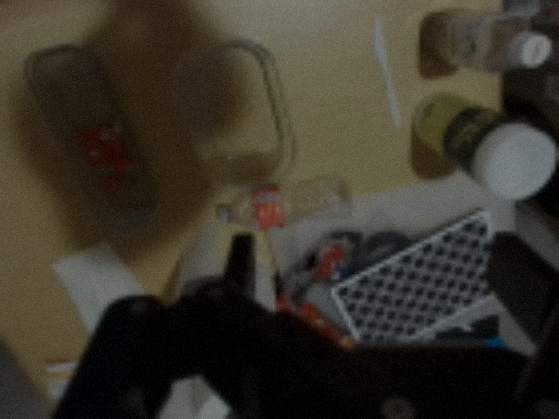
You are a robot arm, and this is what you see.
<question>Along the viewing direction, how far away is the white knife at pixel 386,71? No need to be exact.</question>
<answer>~63 cm</answer>
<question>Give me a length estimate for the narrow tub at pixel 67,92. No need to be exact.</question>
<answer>~27 cm</answer>
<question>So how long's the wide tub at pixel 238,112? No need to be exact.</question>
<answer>~21 cm</answer>
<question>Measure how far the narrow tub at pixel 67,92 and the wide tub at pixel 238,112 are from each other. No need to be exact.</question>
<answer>~23 cm</answer>
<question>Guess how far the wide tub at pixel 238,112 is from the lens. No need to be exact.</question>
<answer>~62 cm</answer>
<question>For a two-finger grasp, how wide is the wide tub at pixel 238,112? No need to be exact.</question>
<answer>~15 cm</answer>
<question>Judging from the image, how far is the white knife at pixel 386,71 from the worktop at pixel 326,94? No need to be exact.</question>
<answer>~9 cm</answer>
